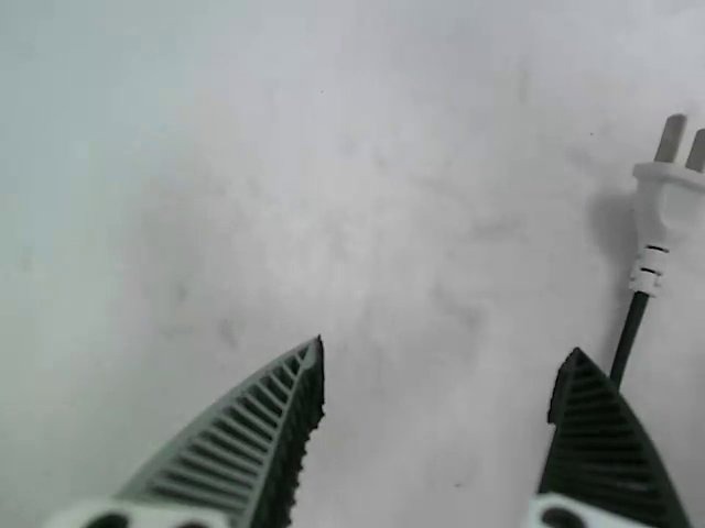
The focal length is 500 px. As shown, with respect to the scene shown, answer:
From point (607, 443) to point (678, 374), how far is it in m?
0.073

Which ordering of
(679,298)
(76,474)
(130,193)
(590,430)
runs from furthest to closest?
(130,193) → (76,474) → (679,298) → (590,430)

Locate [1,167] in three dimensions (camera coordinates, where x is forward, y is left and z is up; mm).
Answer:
(227, 160, 44)

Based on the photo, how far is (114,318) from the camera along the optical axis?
7.67 inches

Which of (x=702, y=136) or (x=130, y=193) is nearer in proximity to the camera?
(x=702, y=136)

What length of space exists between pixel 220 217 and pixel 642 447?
15.8cm

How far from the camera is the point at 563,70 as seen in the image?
180 mm

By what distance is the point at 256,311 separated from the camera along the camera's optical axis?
18.2cm

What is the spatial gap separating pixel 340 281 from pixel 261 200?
4.7 centimetres

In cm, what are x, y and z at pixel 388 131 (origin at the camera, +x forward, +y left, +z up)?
(18.9, -1.3, 5.1)

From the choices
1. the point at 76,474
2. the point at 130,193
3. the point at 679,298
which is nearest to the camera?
the point at 679,298

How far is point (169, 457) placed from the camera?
0.277ft

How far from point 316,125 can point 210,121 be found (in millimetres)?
47

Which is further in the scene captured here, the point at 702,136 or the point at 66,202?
the point at 66,202

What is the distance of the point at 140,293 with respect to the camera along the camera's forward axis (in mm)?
195

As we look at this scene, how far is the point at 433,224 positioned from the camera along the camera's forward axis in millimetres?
175

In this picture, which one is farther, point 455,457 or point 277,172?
point 277,172

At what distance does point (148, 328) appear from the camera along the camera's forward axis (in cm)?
19.0

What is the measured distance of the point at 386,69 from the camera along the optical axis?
19.7cm

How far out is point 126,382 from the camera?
18.6cm

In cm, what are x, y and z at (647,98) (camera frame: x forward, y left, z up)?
(17.0, -10.0, 5.7)

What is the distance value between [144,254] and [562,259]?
6.13 inches

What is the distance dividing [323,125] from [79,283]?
117 millimetres
